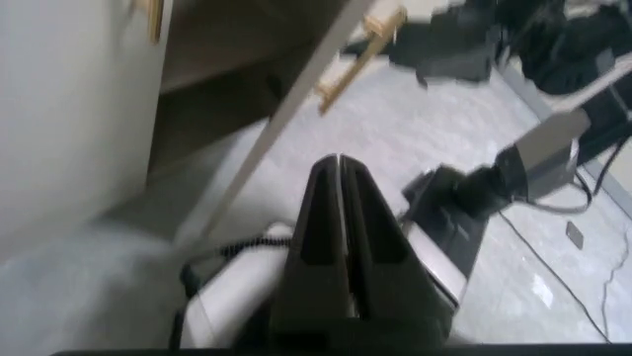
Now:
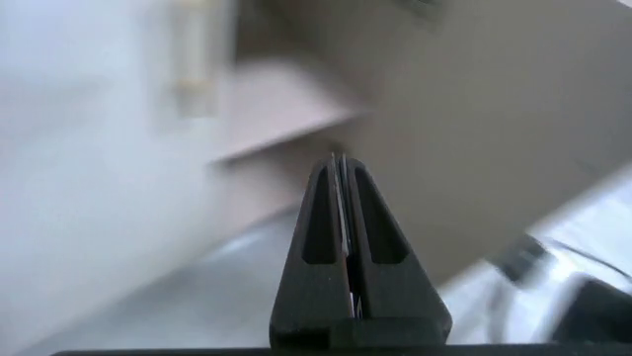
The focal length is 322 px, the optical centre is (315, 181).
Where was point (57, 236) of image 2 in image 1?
out of view
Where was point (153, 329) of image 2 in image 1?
[81, 270]
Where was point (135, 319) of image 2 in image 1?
[58, 262]
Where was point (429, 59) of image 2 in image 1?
out of view
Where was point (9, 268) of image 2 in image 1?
out of view
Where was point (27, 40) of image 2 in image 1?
out of view
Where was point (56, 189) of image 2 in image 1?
out of view
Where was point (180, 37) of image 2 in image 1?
out of view
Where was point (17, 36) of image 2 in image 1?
out of view
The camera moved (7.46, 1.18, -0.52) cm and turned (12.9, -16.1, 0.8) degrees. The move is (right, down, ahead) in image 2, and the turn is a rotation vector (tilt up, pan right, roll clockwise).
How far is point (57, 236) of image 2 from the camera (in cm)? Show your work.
Match in image 1: out of view, so can't triangulate
Depth ≈ 39.9 cm
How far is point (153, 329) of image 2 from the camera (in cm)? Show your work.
Match in image 1: (81, 270)
Lens distortion: small
With the camera's turn undone = (81, 270) rotated by (-12.9, 16.1, -0.8) degrees = (187, 337)
Shift in x = 187 - 153 = 34 px
Pixels from centre = 187 - 315 = -128 px
Depth = (focal length * move right - pixels from centre * move ahead) / shift = (322 * 7.46 - (-128) * (-0.52)) / 34 = (2402.12 - 66.56) / 34 = 2335.56 / 34 = 68.7 cm
